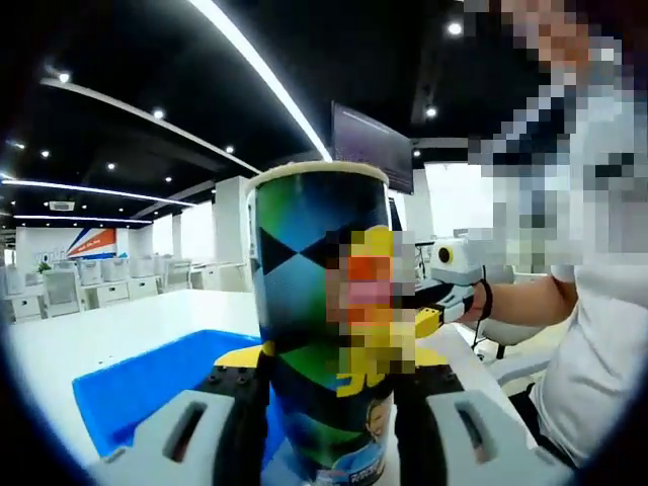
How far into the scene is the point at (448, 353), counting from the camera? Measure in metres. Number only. 0.26
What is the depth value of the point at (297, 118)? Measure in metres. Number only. 2.35
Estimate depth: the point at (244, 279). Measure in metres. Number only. 3.76
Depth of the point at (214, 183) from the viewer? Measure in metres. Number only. 4.37
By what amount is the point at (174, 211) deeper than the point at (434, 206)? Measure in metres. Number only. 1.09
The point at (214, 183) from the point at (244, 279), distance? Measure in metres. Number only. 2.48
